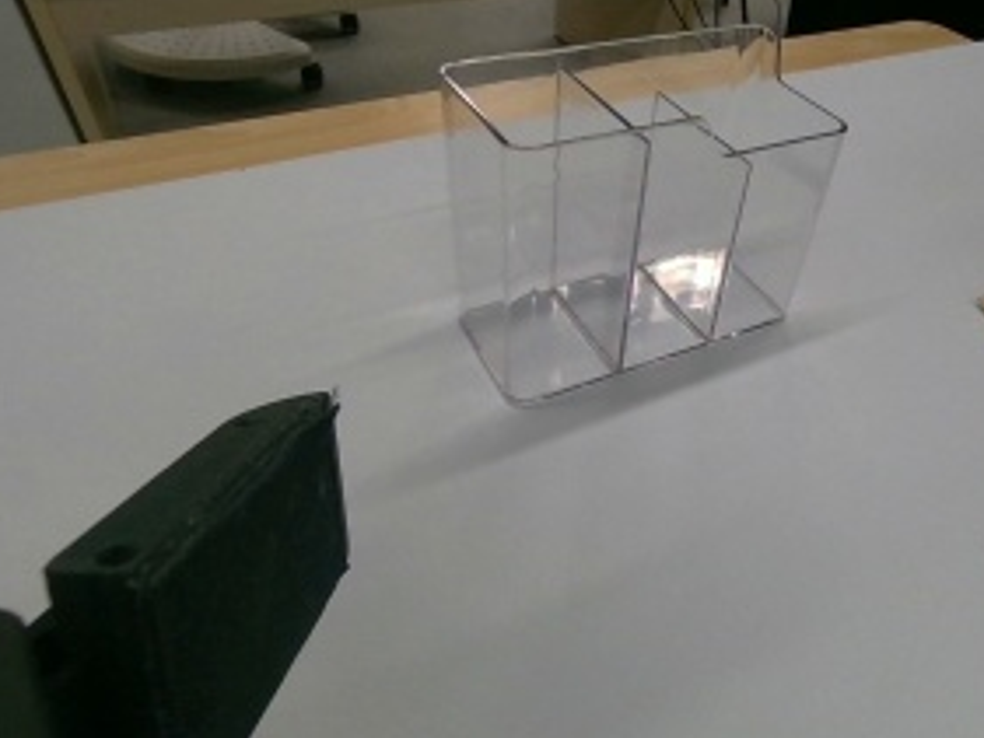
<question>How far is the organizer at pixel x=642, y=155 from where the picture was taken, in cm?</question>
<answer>22.1 centimetres from the camera.</answer>
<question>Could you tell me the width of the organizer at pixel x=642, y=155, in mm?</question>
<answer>Just about 131 millimetres.</answer>
